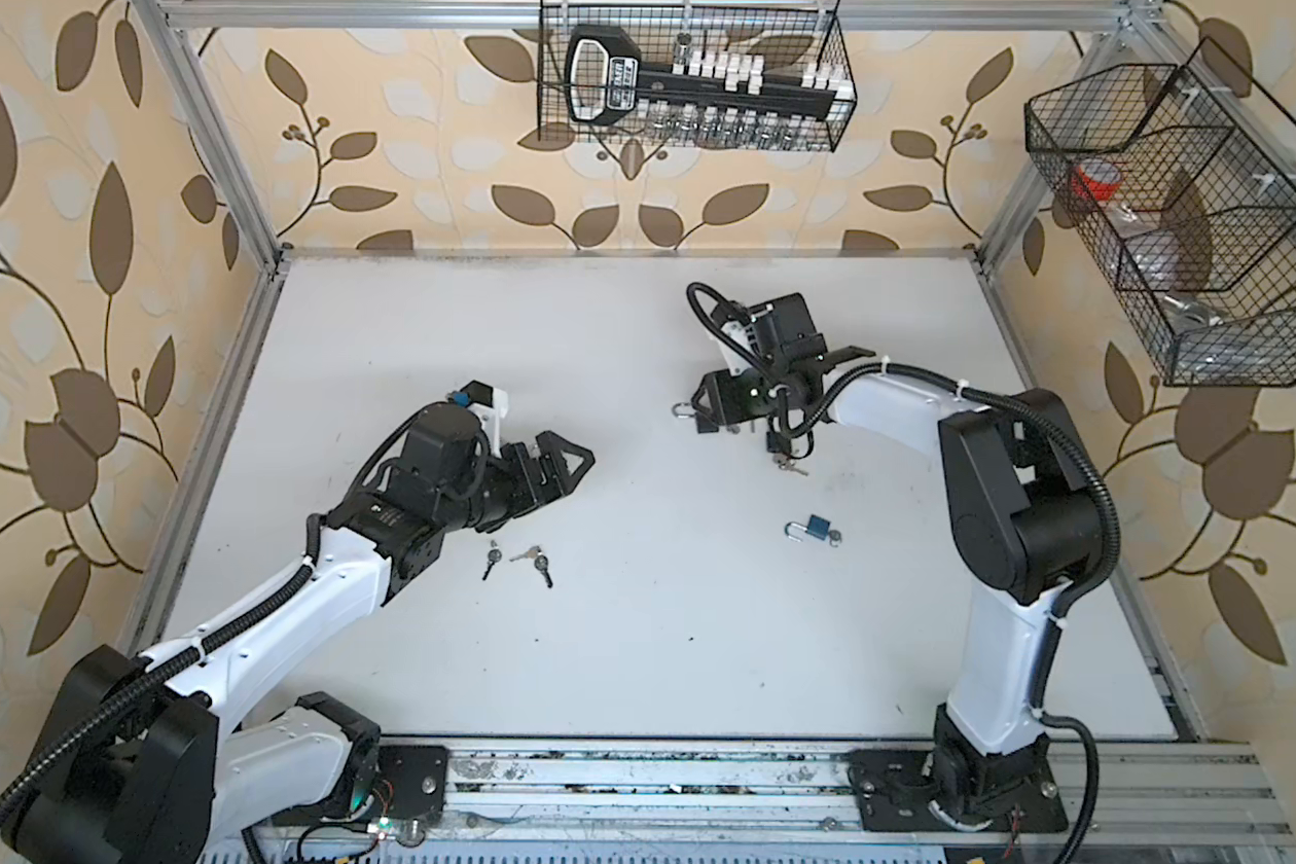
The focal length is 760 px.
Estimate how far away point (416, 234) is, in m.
1.247
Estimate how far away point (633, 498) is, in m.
0.972
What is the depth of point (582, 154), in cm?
112.6
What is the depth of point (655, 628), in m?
0.873
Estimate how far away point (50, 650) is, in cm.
77.9
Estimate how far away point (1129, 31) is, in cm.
92.6
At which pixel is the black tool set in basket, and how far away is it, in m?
(607, 78), 0.860 m
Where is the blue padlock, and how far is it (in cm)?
(813, 529), 92.9 cm
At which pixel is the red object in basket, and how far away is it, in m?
(1092, 177), 0.888 m
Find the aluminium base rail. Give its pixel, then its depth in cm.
(526, 814), 74.3 cm
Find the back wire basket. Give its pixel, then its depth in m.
(685, 61), 0.835 m
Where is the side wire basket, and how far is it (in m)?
(1240, 257), 0.743 m
